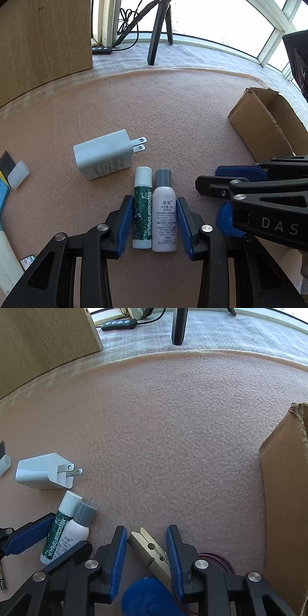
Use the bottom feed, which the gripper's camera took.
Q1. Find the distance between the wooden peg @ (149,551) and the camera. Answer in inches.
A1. Roughly 4.2 in from the viewpoint.

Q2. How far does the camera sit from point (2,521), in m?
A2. Close to 0.150 m.

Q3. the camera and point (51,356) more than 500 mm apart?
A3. no

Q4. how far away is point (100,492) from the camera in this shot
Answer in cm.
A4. Roughly 14.0 cm.

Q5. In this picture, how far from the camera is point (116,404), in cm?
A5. Roughly 17.2 cm.

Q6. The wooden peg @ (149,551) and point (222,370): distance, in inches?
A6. They're about 7.6 in apart.

